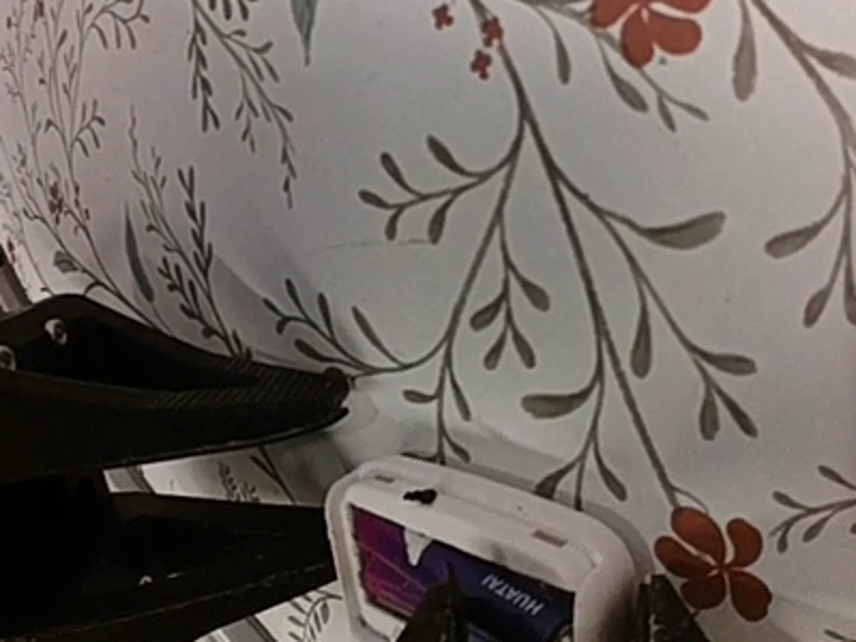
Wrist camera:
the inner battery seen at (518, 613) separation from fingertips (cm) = 0.5
